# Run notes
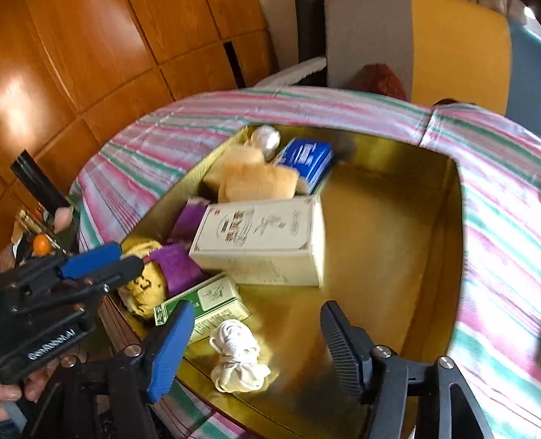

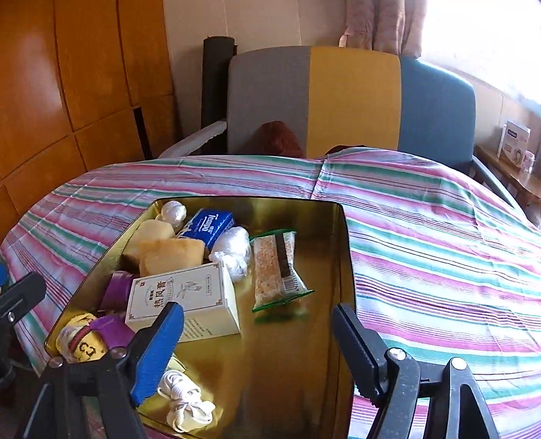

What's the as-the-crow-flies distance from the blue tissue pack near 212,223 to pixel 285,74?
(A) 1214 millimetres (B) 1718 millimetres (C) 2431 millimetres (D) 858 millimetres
(D)

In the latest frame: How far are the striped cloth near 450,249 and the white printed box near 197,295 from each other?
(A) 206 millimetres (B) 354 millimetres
(B)

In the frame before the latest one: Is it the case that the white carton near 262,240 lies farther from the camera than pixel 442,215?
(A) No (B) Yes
(A)

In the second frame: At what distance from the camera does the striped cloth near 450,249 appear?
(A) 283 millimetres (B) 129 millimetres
(A)

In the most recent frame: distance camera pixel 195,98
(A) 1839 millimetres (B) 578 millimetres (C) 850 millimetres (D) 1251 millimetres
(D)

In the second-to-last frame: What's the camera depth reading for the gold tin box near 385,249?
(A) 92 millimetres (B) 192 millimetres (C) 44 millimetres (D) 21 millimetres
(B)

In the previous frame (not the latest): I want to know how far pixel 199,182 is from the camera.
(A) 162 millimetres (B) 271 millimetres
(B)

